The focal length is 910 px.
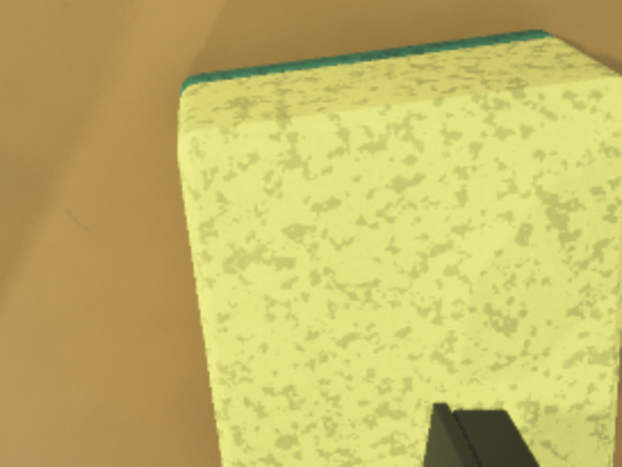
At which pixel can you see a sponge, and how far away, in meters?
(399, 297), 0.149 meters

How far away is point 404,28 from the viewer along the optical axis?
0.554ft

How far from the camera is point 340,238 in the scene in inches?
5.67

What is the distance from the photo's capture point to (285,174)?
0.454 feet

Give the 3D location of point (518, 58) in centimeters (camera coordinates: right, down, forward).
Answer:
(3.3, -2.9, 15.5)

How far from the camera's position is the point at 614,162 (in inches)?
5.67

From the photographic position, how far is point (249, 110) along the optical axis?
14.3 centimetres

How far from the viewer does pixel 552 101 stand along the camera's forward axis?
0.139 meters

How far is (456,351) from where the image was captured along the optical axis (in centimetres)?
15.5

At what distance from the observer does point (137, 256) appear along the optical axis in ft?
0.595
